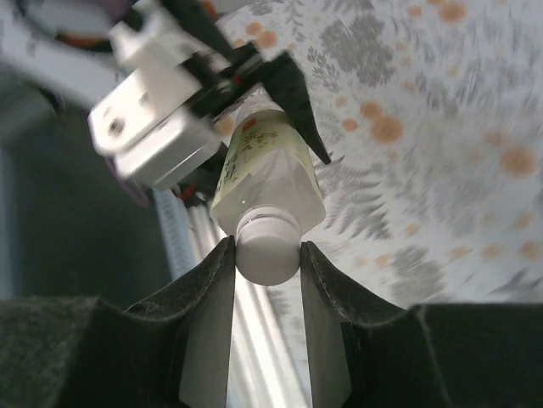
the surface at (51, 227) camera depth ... 24.7 inches
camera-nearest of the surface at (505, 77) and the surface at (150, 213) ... The surface at (505, 77)
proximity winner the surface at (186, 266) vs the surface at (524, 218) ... The surface at (524, 218)
